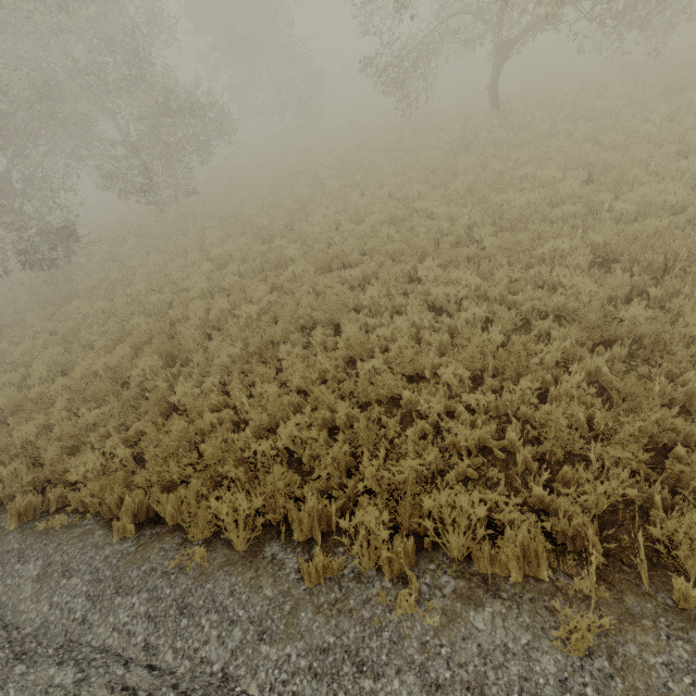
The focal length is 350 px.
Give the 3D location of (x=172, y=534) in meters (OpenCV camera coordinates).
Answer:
(-2.34, 2.48, 4.64)

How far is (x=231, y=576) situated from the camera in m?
3.80

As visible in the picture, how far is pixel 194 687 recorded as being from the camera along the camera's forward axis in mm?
3123

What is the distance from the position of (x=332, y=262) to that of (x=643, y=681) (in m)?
8.66

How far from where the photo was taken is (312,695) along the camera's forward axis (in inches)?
113

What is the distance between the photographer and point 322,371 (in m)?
6.30

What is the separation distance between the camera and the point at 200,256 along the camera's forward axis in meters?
12.1

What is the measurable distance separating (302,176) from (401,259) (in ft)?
36.8

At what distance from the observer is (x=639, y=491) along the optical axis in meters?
3.56

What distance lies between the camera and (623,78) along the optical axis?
1294 centimetres

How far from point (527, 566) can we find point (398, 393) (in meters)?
2.82

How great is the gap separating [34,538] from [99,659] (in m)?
2.54

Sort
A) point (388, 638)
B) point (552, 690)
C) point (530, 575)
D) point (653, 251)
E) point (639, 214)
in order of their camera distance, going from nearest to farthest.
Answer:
1. point (552, 690)
2. point (388, 638)
3. point (530, 575)
4. point (653, 251)
5. point (639, 214)

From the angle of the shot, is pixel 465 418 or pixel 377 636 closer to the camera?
pixel 377 636

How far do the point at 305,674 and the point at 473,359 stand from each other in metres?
4.27

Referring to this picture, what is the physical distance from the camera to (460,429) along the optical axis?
4406 mm

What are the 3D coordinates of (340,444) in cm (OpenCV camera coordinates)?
(-9, 127, 461)

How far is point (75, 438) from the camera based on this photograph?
6.78 m

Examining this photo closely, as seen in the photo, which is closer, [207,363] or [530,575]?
[530,575]

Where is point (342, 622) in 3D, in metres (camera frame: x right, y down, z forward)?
(-0.05, 2.51, 3.18)

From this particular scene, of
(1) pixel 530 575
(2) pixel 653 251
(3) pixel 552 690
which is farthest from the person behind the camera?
(2) pixel 653 251

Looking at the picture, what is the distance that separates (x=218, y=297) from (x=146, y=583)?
645 cm

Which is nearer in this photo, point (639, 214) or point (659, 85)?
point (639, 214)
